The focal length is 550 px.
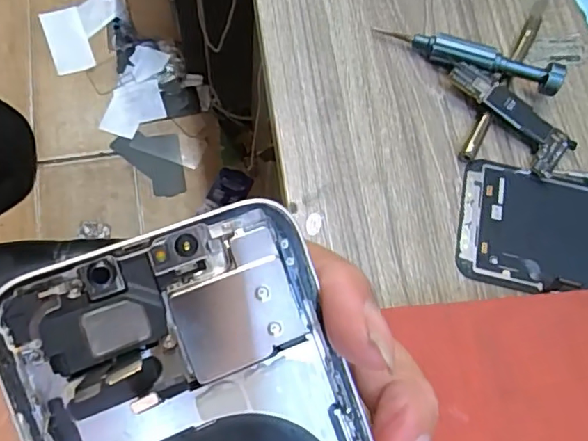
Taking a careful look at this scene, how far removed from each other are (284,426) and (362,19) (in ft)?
0.854

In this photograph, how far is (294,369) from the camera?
134mm

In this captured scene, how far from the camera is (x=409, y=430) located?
0.134m

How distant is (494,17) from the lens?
1.093ft

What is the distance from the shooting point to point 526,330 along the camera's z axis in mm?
224

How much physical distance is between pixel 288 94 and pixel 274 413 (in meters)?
0.206

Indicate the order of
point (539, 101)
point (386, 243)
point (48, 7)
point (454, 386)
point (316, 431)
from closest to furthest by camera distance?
1. point (316, 431)
2. point (454, 386)
3. point (386, 243)
4. point (539, 101)
5. point (48, 7)

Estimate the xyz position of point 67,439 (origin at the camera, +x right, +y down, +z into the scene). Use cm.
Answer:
(-5.0, 4.9, 12.1)

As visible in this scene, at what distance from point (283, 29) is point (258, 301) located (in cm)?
23.1

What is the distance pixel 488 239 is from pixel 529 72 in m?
0.100

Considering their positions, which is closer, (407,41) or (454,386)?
(454,386)

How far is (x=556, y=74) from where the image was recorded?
0.296 meters

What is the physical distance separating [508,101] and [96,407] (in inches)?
10.22

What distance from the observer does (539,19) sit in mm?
330

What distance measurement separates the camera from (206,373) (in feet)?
0.409

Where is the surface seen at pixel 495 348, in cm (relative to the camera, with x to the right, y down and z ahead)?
(8.2, 5.2, 22.1)

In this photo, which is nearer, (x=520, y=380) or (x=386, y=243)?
(x=520, y=380)

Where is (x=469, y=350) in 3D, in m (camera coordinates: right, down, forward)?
(0.071, 0.053, 0.220)

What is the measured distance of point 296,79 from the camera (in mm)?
307

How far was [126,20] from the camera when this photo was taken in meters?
1.177

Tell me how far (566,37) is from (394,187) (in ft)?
0.501

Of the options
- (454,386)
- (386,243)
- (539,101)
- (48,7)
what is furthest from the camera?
(48,7)

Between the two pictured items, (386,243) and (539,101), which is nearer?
(386,243)
